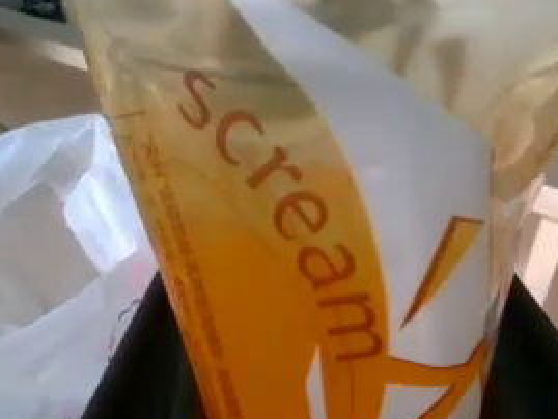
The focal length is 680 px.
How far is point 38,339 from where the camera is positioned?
1.186 ft

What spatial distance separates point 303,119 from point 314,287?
1.7 centimetres

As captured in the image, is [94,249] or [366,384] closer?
[366,384]

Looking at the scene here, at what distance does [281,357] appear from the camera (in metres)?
0.074

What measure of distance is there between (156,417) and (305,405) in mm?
20

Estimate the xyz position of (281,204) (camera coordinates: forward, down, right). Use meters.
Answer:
(0.067, 0.000, 0.000)

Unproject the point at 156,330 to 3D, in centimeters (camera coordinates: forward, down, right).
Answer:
(9.5, 1.8, -1.8)

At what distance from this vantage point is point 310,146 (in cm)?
6.5

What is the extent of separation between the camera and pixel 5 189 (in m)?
0.495

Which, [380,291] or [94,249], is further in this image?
[94,249]

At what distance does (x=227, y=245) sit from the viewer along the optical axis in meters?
0.070

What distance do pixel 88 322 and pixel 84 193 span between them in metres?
0.138

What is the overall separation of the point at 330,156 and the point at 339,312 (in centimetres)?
1.7

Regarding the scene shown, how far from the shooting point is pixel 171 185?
0.232 ft

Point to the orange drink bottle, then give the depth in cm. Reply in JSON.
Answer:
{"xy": [335, 254], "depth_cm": 6.7}

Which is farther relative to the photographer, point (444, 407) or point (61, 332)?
point (61, 332)

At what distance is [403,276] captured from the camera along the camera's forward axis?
2.71 inches

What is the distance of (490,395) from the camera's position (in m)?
0.086
